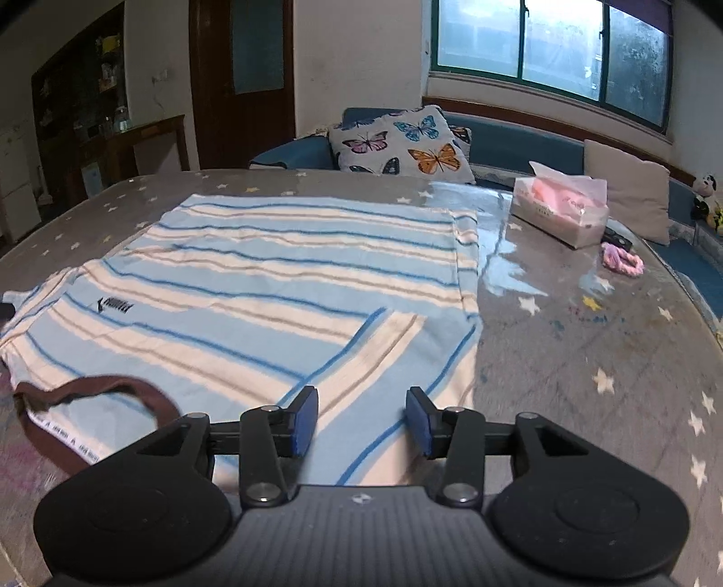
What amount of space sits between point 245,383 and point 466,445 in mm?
145

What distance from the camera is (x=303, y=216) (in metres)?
0.386

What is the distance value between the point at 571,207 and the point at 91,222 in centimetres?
75.0

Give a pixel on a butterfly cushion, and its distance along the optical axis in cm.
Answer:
[402,145], 136.9 cm

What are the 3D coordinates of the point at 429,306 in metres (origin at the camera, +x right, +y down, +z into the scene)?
(0.049, -0.005, 0.241)

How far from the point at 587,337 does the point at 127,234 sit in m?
0.549

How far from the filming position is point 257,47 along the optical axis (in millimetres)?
1807

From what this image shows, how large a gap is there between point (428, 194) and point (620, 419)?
40.1cm

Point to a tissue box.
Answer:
(561,208)

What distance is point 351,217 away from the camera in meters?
0.379

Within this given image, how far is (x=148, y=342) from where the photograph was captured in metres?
0.208

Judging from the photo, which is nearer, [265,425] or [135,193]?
[265,425]

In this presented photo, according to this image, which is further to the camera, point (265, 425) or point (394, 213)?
point (394, 213)

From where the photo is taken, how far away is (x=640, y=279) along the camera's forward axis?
0.983 feet

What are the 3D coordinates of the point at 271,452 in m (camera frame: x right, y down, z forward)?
(-0.021, 0.032, 0.071)

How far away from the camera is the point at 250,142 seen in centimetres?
216.7

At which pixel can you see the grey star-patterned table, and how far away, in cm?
(588,361), 20.2 cm

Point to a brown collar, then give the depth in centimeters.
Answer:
[100, 389], 16.8 centimeters

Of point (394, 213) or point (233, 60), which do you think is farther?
point (233, 60)

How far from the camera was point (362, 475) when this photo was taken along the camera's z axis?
0.457 feet

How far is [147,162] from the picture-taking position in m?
2.244

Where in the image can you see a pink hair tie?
(622, 262)
